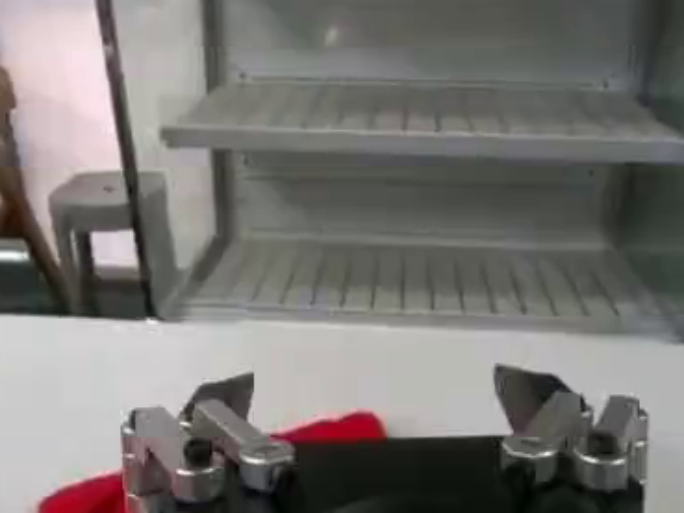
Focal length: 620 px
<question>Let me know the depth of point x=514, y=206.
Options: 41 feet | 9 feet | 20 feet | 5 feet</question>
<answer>5 feet</answer>
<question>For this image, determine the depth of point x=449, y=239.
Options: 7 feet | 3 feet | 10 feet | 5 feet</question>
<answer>5 feet</answer>
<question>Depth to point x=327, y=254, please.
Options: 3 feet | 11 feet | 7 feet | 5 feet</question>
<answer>5 feet</answer>
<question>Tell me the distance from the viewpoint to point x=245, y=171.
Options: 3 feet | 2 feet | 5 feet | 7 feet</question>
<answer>5 feet</answer>
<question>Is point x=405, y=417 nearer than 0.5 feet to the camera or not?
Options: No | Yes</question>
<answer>No</answer>
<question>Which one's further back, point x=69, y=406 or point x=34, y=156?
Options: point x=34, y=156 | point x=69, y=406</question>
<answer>point x=34, y=156</answer>
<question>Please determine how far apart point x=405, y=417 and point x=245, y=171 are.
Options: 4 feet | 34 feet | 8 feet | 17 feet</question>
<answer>4 feet</answer>
